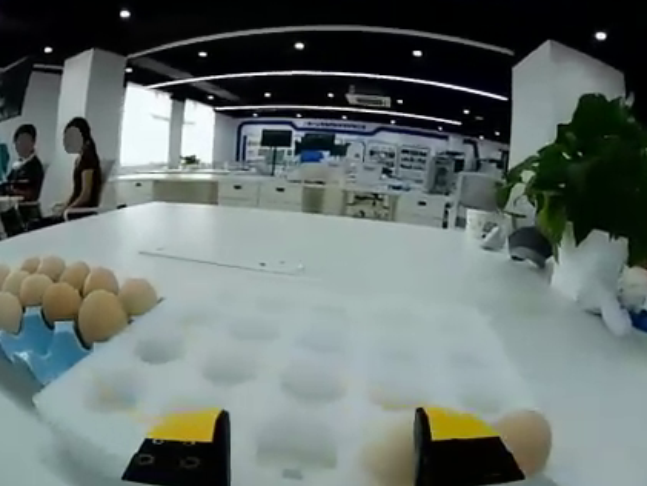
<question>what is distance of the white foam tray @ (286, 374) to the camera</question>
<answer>About 18.7 centimeters.</answer>
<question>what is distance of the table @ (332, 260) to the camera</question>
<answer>About 56.7 centimeters.</answer>
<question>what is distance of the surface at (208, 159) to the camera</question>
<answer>About 593.1 centimeters.</answer>
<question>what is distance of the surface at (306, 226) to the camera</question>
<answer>About 88.0 centimeters.</answer>
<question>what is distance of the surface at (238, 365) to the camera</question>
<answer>About 19.1 centimeters.</answer>
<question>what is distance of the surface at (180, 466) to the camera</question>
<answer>About 6.4 centimeters.</answer>
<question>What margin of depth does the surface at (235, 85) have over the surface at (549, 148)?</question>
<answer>About 522.3 centimeters.</answer>
